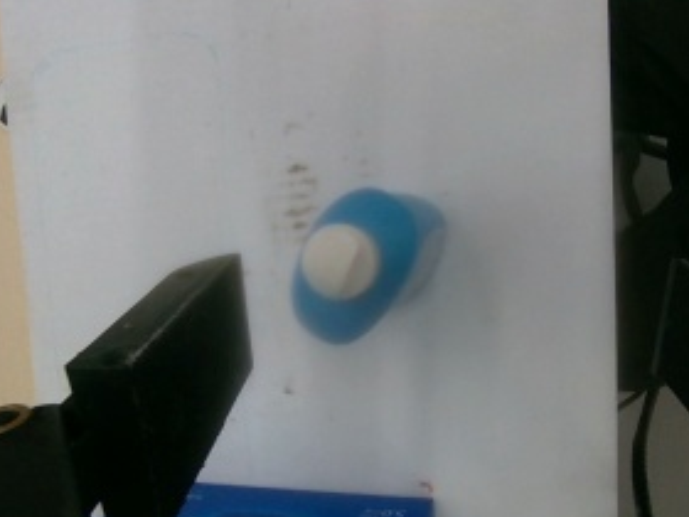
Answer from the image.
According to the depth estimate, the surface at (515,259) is 39 centimeters from the camera.
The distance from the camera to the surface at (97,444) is 7 centimeters.
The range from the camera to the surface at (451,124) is 40 centimeters.
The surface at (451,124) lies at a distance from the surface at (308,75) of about 12 centimeters.
